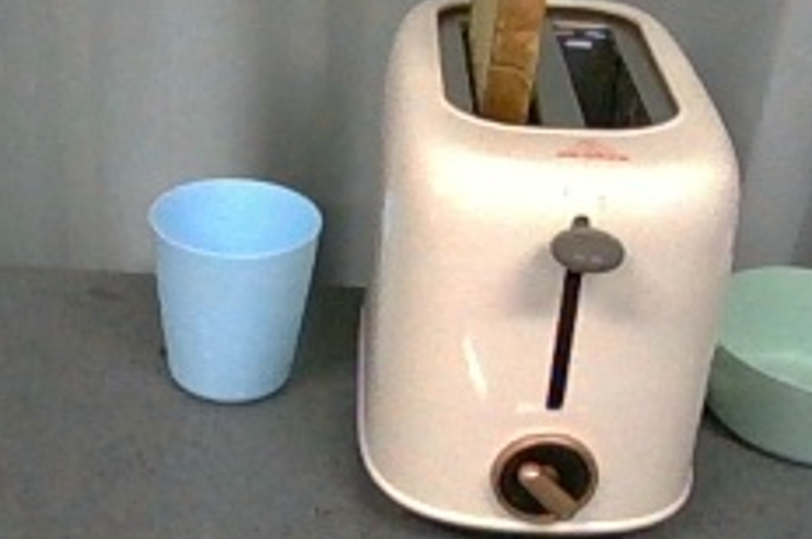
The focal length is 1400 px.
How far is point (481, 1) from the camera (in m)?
0.556
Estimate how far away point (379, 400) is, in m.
0.554
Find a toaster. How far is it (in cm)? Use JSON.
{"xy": [544, 309], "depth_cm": 49.3}
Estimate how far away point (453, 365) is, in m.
0.515
